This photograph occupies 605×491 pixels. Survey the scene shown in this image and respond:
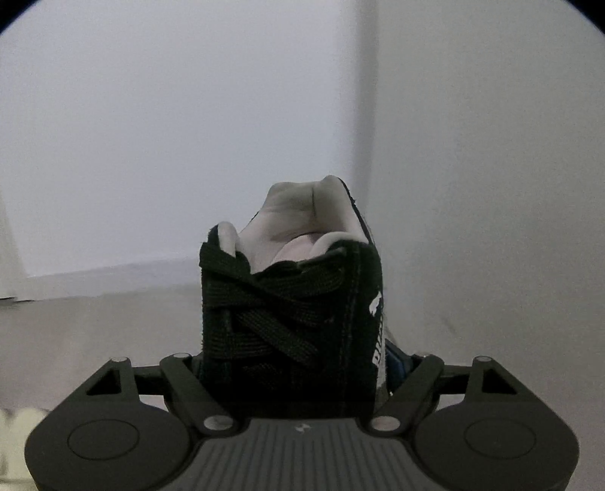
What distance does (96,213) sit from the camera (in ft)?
1.315

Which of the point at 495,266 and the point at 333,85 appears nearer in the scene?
the point at 495,266

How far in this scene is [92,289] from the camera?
1.334 feet

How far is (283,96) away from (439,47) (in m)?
0.245

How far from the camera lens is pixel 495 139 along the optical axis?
190 mm

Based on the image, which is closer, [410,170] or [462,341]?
[462,341]

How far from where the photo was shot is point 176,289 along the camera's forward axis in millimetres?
424

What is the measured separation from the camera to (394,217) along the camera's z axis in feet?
1.281

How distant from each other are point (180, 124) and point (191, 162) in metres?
0.067

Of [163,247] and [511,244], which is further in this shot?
[163,247]

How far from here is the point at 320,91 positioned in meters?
0.381

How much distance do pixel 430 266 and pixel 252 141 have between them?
31.9 cm

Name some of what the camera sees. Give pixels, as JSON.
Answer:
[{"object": "black sneaker", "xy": [290, 302]}]

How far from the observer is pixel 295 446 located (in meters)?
0.049

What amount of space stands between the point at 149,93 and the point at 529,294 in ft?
1.773

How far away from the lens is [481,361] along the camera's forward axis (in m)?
0.078

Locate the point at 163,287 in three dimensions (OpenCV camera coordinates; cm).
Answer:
(-23.8, 2.9, 42.5)

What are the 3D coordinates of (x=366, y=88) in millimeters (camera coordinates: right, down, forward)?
(98, -297, 387)
